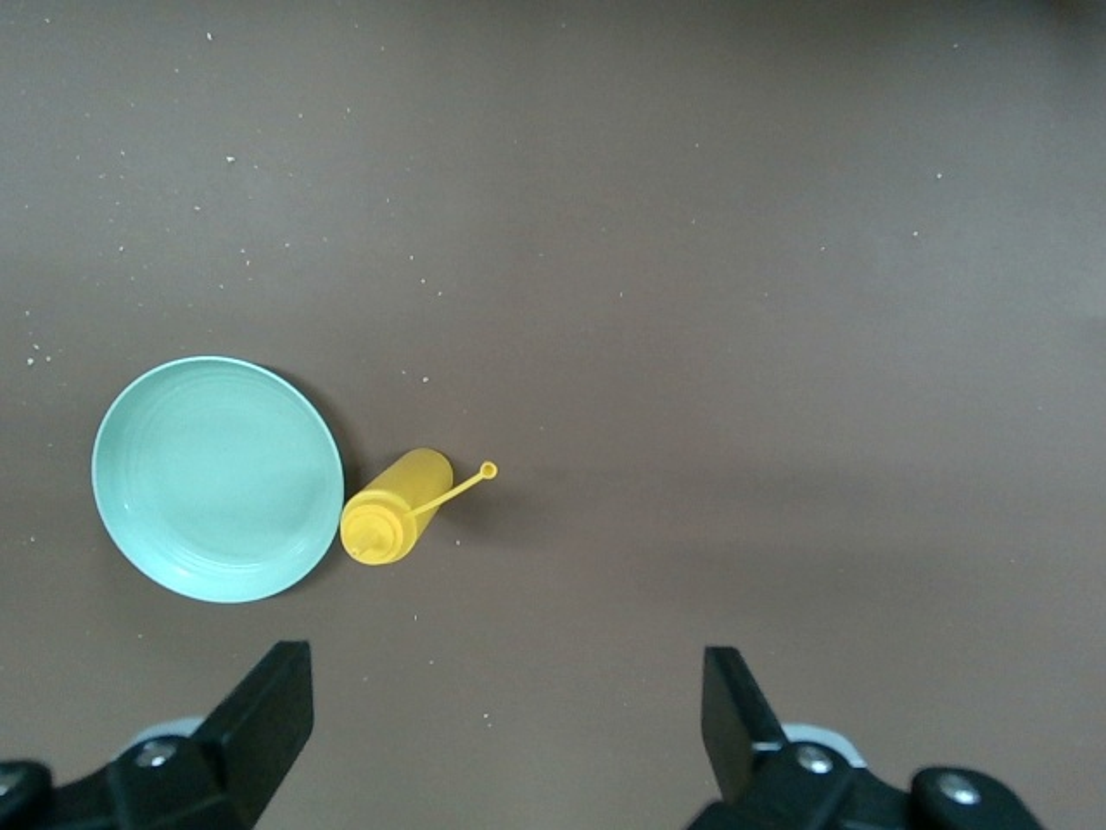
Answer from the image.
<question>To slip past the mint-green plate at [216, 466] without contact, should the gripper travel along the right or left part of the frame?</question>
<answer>right</answer>
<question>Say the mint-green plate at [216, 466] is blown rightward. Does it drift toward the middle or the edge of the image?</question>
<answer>the middle</answer>
